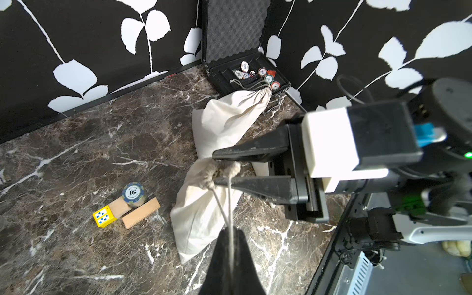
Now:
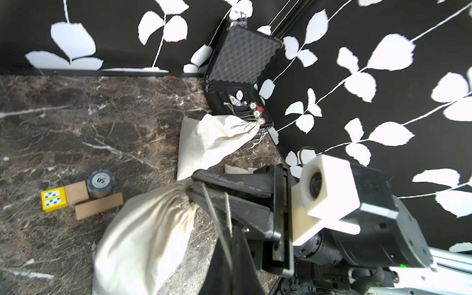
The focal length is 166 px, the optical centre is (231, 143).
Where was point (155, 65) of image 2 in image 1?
[153, 70]
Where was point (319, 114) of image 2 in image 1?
[342, 52]
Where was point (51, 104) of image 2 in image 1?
[79, 140]
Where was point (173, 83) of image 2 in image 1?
[175, 81]
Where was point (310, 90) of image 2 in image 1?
[323, 27]
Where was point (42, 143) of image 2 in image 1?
[83, 174]
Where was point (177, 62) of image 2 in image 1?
[172, 58]
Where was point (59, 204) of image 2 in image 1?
[109, 220]
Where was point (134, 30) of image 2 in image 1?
[120, 43]
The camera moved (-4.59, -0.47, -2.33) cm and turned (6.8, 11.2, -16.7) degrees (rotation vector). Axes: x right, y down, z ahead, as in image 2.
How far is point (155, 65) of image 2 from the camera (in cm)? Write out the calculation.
Same point in image 1: (153, 70)
Lens distortion: small, but non-square pixels can throw off triangulation
Depth by eye ≈ 55.9 cm
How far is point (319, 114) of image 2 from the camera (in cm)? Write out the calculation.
Same point in image 1: (342, 52)
Lens distortion: small, but non-square pixels can throw off triangulation
Depth by eye ≈ 69.4 cm
